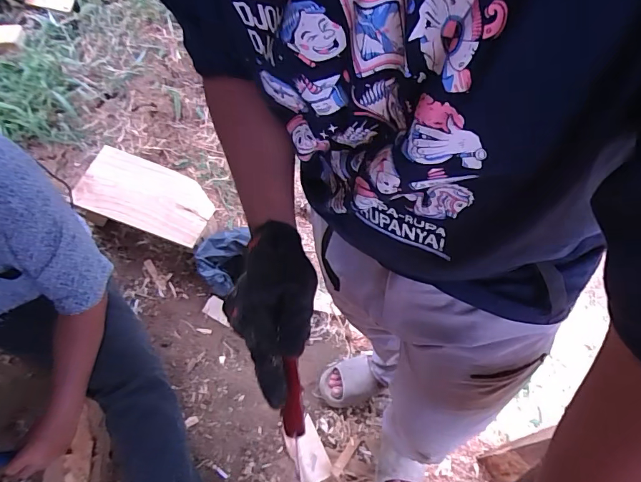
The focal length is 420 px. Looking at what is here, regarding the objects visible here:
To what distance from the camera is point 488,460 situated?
3.494 ft

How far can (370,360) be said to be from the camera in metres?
1.198

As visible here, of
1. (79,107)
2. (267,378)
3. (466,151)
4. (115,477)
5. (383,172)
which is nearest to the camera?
(466,151)

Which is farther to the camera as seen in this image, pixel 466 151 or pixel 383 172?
pixel 383 172

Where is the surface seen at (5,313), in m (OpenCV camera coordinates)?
(-0.648, 0.149, 0.915)

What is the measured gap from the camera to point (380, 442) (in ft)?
3.842

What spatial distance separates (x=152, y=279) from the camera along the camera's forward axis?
4.068 feet

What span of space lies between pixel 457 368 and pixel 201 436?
762mm

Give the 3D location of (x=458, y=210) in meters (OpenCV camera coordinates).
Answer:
(0.101, -0.022, 0.302)

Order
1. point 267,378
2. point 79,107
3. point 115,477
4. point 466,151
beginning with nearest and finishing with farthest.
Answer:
point 466,151
point 267,378
point 115,477
point 79,107

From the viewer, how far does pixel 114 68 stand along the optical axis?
4.579ft

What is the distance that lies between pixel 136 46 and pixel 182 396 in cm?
111.1

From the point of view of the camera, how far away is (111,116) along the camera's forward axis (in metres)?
1.364

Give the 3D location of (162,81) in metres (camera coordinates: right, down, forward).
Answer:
(-0.521, -0.529, 1.432)

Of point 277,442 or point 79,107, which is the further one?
point 79,107

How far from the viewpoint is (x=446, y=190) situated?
291mm

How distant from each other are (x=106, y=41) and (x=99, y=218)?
61.2 centimetres

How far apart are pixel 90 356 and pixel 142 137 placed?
29.65 inches

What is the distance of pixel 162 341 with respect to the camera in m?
1.157

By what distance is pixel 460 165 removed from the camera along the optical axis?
0.236m

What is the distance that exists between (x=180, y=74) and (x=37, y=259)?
36.23 inches

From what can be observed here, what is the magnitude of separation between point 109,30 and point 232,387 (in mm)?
1224

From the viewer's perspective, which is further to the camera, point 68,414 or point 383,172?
point 68,414
